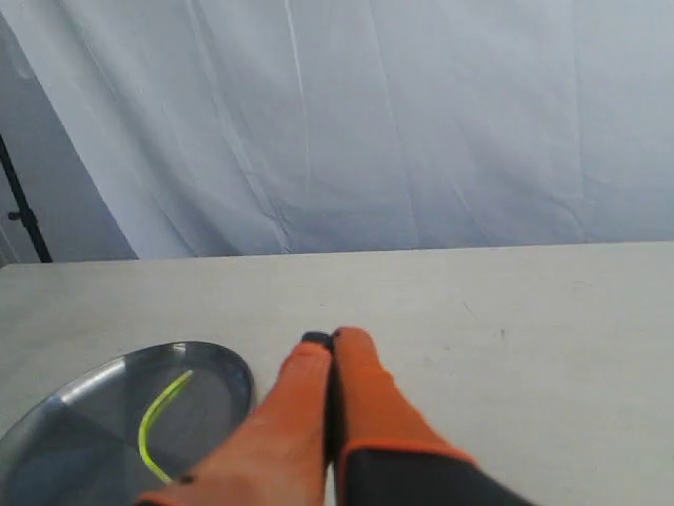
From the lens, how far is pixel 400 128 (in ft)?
2.443

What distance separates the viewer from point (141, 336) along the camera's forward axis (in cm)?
66.2

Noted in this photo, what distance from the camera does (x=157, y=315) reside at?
2.306ft

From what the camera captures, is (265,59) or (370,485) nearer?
(370,485)

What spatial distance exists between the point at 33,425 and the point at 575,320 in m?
0.553

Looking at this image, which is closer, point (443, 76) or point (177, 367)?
point (177, 367)

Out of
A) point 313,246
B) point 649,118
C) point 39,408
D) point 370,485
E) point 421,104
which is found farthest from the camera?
point 313,246

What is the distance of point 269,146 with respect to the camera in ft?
2.786

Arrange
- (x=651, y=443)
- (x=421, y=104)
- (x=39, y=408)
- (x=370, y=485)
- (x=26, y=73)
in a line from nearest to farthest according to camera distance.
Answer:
(x=370, y=485) → (x=651, y=443) → (x=39, y=408) → (x=421, y=104) → (x=26, y=73)

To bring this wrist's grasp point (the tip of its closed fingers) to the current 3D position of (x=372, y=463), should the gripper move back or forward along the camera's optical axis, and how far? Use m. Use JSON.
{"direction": "back", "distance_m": 0.053}

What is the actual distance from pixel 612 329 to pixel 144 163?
0.818 meters

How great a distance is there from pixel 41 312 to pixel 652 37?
88.9 centimetres

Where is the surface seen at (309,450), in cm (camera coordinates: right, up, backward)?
(-0.4, -3.0, -7.1)

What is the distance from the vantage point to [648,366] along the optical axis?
17.27 inches

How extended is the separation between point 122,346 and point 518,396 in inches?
18.55

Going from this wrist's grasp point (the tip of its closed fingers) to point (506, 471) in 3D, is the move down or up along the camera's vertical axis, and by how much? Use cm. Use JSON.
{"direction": "down", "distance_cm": 14.4}

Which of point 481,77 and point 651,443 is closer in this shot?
point 651,443

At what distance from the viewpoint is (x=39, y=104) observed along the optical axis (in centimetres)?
107.3

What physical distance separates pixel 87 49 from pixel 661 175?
892mm

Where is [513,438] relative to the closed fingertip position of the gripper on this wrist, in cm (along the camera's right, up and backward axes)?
(13.8, -12.9, -28.6)

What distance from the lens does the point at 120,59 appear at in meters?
0.862

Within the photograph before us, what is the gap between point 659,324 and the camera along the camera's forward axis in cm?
47.9

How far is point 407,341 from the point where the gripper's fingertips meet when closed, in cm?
43.2

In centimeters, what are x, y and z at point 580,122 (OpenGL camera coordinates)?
(30.6, 13.5, -65.5)

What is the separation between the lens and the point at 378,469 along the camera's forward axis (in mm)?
66

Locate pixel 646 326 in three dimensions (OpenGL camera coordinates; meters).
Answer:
(0.284, -0.087, -0.480)

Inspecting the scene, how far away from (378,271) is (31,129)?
2.852ft
